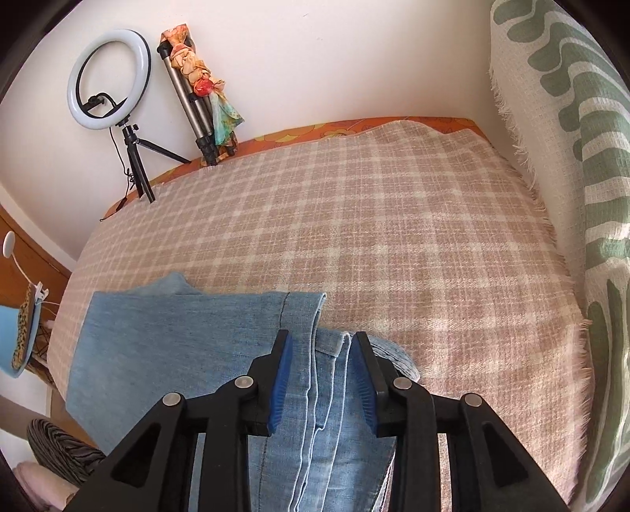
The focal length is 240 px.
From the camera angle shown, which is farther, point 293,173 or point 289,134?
point 289,134

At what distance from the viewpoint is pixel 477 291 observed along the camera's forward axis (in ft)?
0.62

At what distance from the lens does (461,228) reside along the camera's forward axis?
0.742 ft

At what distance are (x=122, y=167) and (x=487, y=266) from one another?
881mm

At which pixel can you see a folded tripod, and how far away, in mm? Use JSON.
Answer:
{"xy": [199, 102], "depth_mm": 341}

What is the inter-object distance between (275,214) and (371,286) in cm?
16.1

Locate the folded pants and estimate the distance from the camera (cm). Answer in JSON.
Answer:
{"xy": [189, 339], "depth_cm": 19.9}

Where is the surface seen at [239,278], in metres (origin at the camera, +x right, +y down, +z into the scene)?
(-0.087, 0.008, 0.265)

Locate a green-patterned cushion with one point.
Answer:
(583, 158)

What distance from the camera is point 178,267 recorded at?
0.31 metres

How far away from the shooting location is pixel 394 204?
0.876 feet

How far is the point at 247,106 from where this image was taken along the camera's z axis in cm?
40.7

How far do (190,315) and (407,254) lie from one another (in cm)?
22.1

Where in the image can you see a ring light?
(108, 81)

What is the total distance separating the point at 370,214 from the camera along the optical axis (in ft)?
0.87

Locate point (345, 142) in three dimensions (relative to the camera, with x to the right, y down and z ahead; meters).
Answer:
(0.047, -0.215, 0.365)

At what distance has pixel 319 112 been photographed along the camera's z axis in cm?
41.9

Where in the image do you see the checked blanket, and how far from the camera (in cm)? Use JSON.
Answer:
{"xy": [374, 221], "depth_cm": 25.6}

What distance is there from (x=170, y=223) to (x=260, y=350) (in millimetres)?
336

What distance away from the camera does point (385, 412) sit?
0.07 metres

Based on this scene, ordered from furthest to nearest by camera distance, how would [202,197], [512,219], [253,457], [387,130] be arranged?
1. [202,197]
2. [387,130]
3. [512,219]
4. [253,457]

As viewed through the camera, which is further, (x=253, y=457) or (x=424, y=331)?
(x=424, y=331)
